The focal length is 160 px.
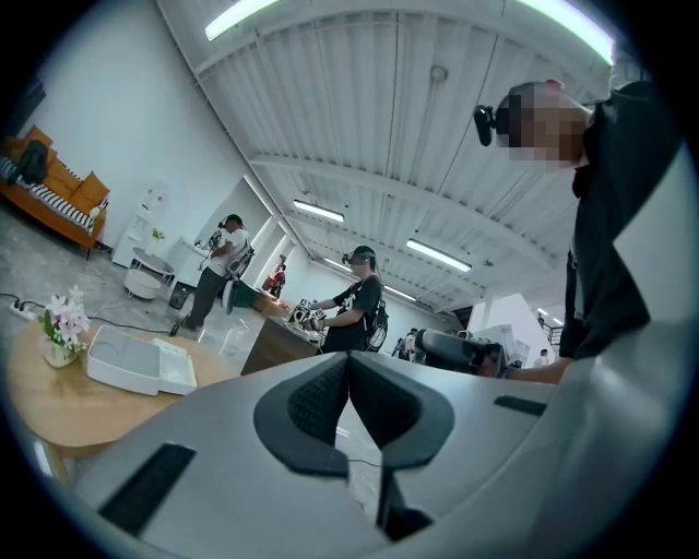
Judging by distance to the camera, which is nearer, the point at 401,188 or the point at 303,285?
the point at 401,188

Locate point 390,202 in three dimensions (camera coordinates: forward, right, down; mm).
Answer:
(2562, 721, -1185)

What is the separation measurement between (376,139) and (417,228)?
1.71 meters

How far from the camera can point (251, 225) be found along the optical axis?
3854 millimetres

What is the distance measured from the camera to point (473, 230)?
2155 mm

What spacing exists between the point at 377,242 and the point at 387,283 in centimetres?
146.7

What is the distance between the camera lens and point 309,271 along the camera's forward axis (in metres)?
5.25

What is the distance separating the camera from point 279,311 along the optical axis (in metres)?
4.09

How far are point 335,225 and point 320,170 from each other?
1.91 metres

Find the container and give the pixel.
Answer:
(126, 361)

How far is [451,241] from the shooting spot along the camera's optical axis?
264.5 centimetres

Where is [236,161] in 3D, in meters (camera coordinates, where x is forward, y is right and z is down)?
(2.592, -2.254, -2.304)

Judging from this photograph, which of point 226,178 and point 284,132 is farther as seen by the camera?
point 226,178

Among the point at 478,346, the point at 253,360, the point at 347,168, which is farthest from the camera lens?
the point at 347,168

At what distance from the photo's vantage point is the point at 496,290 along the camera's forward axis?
2.87 m

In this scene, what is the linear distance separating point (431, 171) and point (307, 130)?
1.79 metres

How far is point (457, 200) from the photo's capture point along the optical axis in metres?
1.87

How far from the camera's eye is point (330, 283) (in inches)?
202.14
